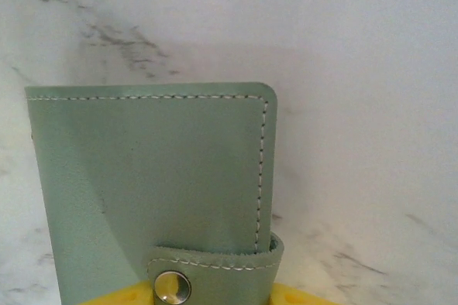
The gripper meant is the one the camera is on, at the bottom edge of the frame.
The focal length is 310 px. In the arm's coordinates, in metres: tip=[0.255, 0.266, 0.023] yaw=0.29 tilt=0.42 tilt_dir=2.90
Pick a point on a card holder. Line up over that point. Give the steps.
Card holder: pixel (148, 170)
Where the gripper would land: (211, 298)
Offset right in the picture ≈ -0.013 m
Offset up in the picture ≈ 0.040 m
Picture right, in the arm's axes = (cos(yaw), sin(yaw)) = (cos(0.29), sin(0.29)) = (0.958, 0.286)
Picture up, in the arm's axes = (-sin(yaw), cos(yaw)) = (-0.286, 0.958)
Move = offset right × picture right + offset up × picture up = -0.013 × (0.958, 0.286) + 0.040 × (-0.286, 0.958) = (-0.024, 0.035) m
New position = tip + move = (0.255, 0.266) + (-0.024, 0.035) = (0.231, 0.301) m
Distance to move = √((-0.024)² + 0.035²) = 0.042 m
Lined up already (within 0.02 m)? 0.042 ≥ 0.02, so no
